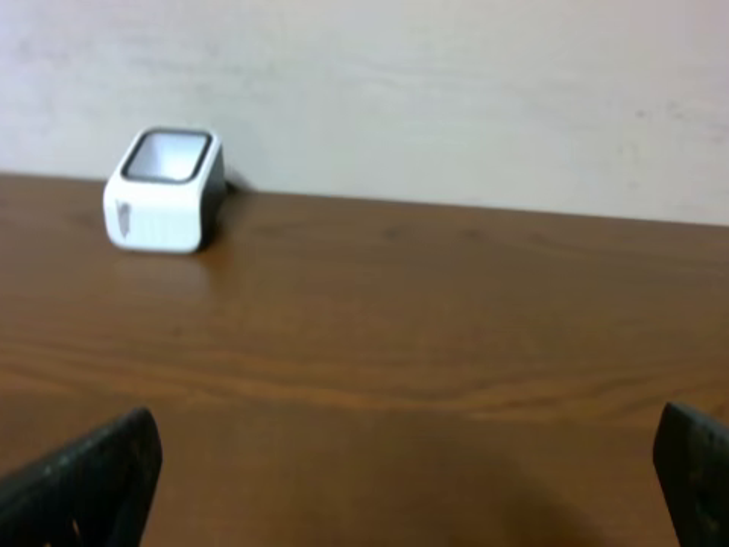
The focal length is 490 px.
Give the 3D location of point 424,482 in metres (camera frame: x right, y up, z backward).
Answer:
(0.034, -0.117, -0.274)

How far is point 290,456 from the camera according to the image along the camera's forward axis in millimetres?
288

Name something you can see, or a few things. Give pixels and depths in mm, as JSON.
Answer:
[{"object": "pale wall", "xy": [527, 91], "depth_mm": 533}]

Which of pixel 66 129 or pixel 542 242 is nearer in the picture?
pixel 542 242

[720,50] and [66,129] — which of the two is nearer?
[720,50]

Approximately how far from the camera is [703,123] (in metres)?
0.535

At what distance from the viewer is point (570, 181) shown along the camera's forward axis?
58.2 cm

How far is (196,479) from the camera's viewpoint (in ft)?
0.902

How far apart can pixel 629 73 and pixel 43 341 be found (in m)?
0.603

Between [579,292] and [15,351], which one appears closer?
[15,351]

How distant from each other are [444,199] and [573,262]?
0.596ft

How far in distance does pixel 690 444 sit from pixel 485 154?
1.734 feet

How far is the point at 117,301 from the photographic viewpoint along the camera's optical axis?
16.26 inches

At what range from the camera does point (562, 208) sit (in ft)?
1.972

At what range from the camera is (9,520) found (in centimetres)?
6.4

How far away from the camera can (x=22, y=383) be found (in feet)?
1.096

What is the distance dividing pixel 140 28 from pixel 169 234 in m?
0.239

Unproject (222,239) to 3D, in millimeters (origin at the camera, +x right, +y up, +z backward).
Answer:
(-143, 35, -510)
